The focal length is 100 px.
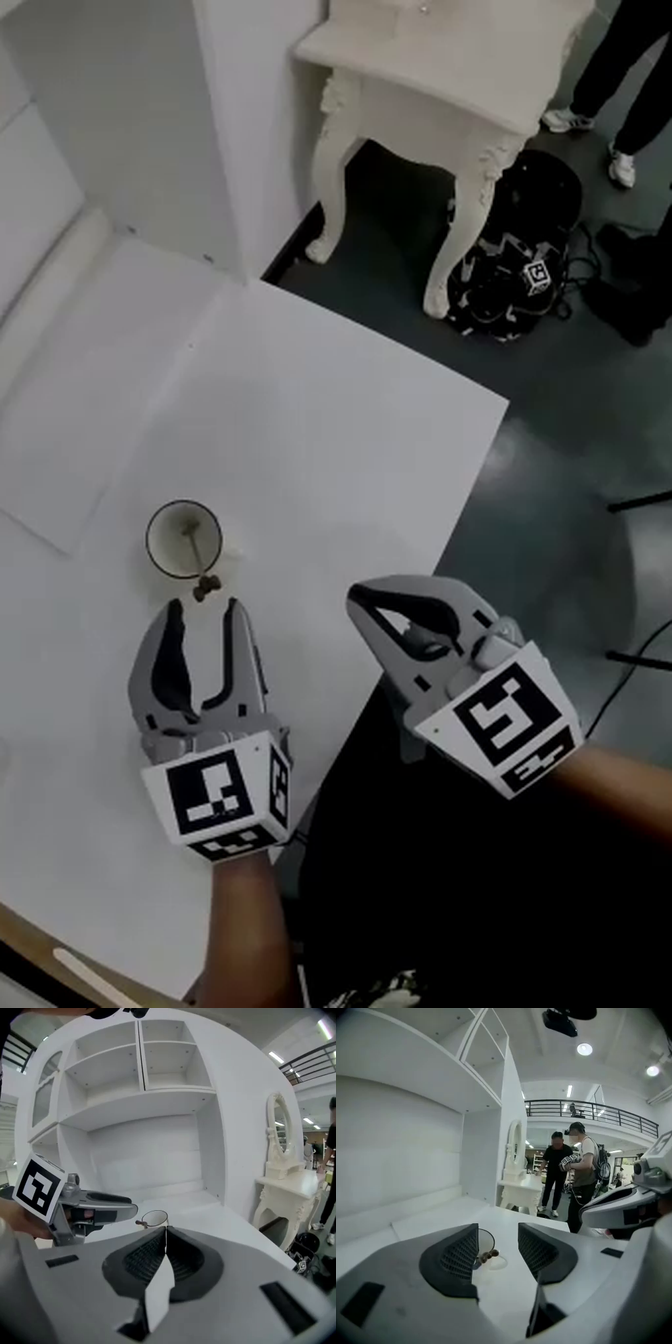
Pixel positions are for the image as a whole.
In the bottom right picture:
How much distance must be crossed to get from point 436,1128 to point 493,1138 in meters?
0.271

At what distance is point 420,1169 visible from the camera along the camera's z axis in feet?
1.094

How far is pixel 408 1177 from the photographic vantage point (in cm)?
28.8

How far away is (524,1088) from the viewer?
371.3 cm

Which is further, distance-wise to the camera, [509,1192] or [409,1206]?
[509,1192]

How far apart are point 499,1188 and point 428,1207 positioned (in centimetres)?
77.2

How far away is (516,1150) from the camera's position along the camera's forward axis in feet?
5.218

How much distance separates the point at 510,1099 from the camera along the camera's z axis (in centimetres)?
105.4

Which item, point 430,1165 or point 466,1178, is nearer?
point 430,1165

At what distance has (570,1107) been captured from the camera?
3.138 m

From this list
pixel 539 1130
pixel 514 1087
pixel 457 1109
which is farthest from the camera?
pixel 539 1130

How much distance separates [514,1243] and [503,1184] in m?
0.768

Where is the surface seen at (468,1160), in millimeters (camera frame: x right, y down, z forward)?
(-196, -82, 519)

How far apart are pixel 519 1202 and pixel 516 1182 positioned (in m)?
0.214

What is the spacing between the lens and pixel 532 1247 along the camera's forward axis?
0.065 m

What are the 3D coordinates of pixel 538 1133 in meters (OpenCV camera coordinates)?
(1.570, -1.909, 4.193)

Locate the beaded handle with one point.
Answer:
[486,1255]

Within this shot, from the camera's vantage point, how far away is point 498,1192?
1.089 meters
